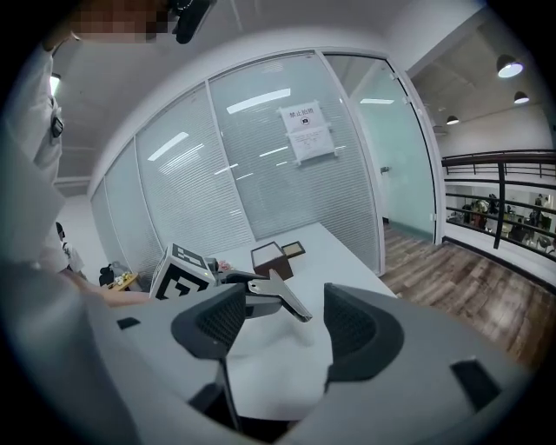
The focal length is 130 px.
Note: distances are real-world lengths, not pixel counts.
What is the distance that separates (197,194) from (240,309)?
122.0cm

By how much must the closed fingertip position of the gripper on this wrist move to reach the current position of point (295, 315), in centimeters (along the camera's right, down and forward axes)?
(2.7, 8.7, 6.6)

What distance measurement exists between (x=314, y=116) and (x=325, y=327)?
1.25 meters

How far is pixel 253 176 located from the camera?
0.99 metres

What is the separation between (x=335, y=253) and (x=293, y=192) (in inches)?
24.30

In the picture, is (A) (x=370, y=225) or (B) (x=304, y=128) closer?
(B) (x=304, y=128)

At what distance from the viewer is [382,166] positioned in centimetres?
167.6

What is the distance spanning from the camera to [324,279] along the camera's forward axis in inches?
15.81

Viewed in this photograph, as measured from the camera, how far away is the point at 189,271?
5.01 inches

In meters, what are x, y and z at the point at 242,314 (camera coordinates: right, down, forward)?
(-0.030, 0.071, 0.086)

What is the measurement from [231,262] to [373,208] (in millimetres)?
1205

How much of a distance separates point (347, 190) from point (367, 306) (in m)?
1.10

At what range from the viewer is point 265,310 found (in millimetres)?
178

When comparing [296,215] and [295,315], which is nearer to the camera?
[295,315]

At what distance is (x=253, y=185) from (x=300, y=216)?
1.467ft

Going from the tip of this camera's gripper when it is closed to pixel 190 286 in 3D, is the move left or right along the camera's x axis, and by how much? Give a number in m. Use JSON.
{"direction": "left", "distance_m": 0.101}

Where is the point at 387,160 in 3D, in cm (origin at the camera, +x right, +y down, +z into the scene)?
(152.7, -88.5, 150.6)

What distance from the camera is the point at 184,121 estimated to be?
35.03 inches

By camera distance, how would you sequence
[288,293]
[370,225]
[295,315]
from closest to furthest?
[295,315] → [288,293] → [370,225]

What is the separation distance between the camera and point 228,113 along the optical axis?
87.8cm

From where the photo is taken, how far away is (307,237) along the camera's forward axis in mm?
797

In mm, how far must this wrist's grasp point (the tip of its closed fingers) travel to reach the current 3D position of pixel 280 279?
176

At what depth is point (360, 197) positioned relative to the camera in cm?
100.2

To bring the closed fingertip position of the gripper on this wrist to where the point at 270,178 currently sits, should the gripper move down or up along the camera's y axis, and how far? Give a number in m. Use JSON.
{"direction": "up", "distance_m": 0.384}

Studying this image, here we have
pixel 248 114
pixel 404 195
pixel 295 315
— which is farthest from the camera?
pixel 404 195

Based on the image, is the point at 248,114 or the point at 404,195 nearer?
the point at 248,114

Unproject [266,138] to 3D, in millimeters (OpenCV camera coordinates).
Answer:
(-126, -645, 924)
